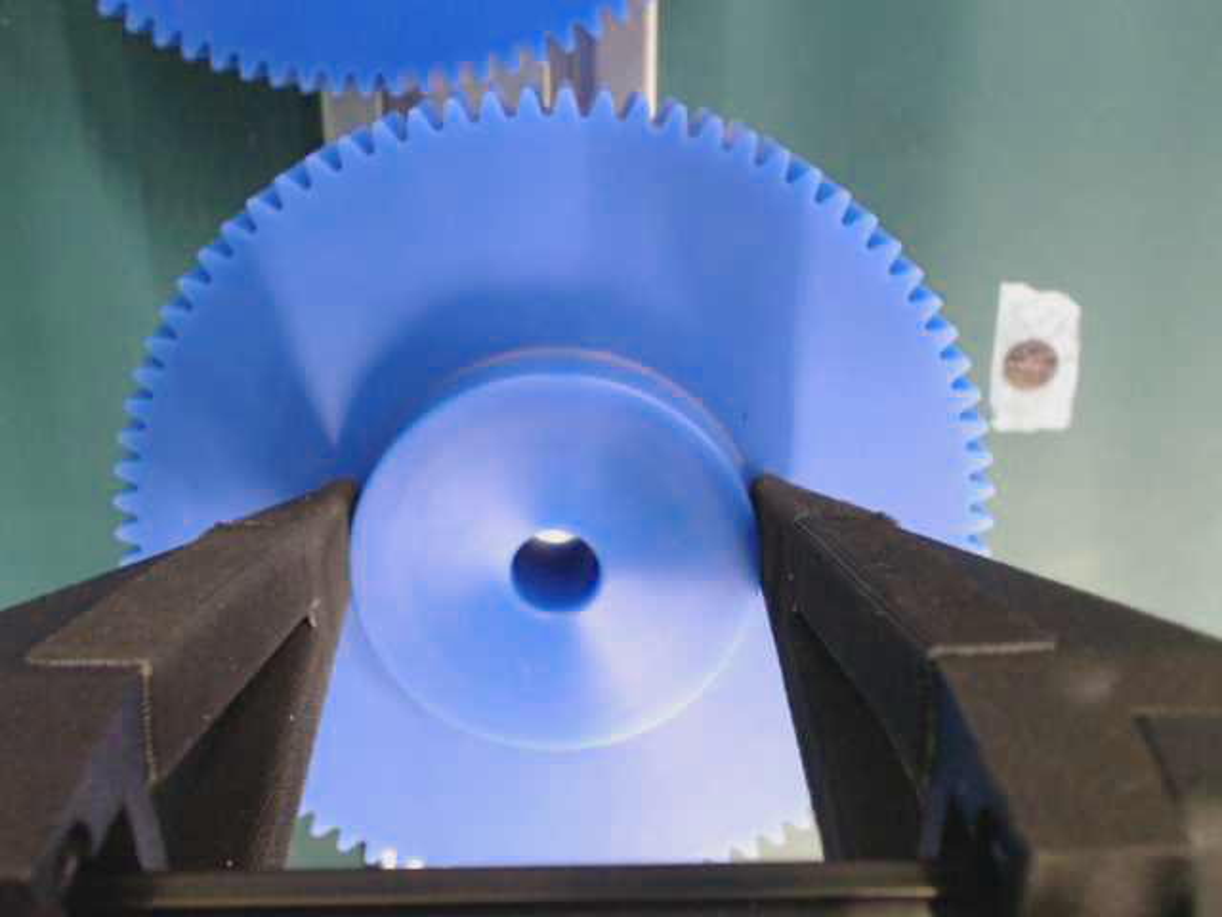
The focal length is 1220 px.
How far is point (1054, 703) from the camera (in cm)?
9.0
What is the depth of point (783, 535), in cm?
14.3
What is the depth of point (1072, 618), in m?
0.10
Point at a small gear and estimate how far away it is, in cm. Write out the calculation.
Location: (554, 325)
Edges: (340, 141), (801, 823)
Apparent size = √((801 − 340)² + (823 − 141)²) = 823 px
True size ≈ 11.5 cm
Depth = focal length × true size / apparent size = 1220 × 11.5 / 823 = 17.0 cm
